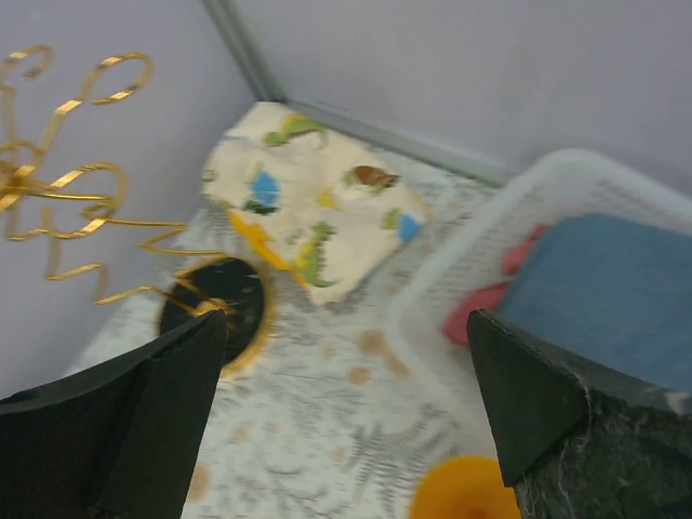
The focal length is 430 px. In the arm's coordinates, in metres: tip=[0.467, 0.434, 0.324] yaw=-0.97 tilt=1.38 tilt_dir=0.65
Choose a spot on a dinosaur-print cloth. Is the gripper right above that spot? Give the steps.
Dinosaur-print cloth: pixel (310, 199)
Going straight down, the gripper lands at: (430, 429)
Gap right in the image ≈ -0.119 m
Gap up in the image ≈ 0.266 m
Image right, in the arm's axes = (cos(yaw), sin(yaw)) = (cos(-0.97), sin(-0.97)) = (0.565, -0.825)
Image up, in the arm's axes = (-sin(yaw), cos(yaw)) = (0.825, 0.565)
Move = gap right × image right + gap up × image up = -0.119 × (0.565, -0.825) + 0.266 × (0.825, 0.565) = (0.152, 0.248) m
Goal = tip + move = (0.467, 0.434) + (0.152, 0.248) = (0.619, 0.682) m
Distance to move = √(0.152² + 0.248²) = 0.291 m
Lined up (within 0.02 m)? 0.291 ≥ 0.02, so no
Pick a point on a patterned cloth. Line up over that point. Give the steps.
Patterned cloth: pixel (328, 429)
Going straight down, the gripper lands at: (430, 429)
Gap right in the image ≈ -0.105 m
Gap up in the image ≈ 0.003 m
Image right, in the arm's axes = (cos(yaw), sin(yaw)) = (cos(-0.97), sin(-0.97)) = (0.565, -0.825)
Image up, in the arm's axes = (-sin(yaw), cos(yaw)) = (0.825, 0.565)
Move = gap right × image right + gap up × image up = -0.105 × (0.565, -0.825) + 0.003 × (0.825, 0.565) = (-0.057, 0.088) m
Goal = tip + move = (0.467, 0.434) + (-0.057, 0.088) = (0.410, 0.522) m
Distance to move = √((-0.057)² + 0.088²) = 0.105 m
Already lined up (within 0.02 m)? 0.105 ≥ 0.02, so no
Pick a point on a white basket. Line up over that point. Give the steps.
White basket: pixel (573, 183)
Going straight down, the gripper lands at: (430, 429)
Gap right in the image ≈ 0.162 m
Gap up in the image ≈ 0.206 m
Image right, in the arm's axes = (cos(yaw), sin(yaw)) = (cos(-0.97), sin(-0.97)) = (0.565, -0.825)
Image up, in the arm's axes = (-sin(yaw), cos(yaw)) = (0.825, 0.565)
Move = gap right × image right + gap up × image up = 0.162 × (0.565, -0.825) + 0.206 × (0.825, 0.565) = (0.261, -0.017) m
Goal = tip + move = (0.467, 0.434) + (0.261, -0.017) = (0.728, 0.417) m
Distance to move = √(0.261² + (-0.017)²) = 0.262 m
Already lined up (within 0.02 m)? 0.262 ≥ 0.02, so no
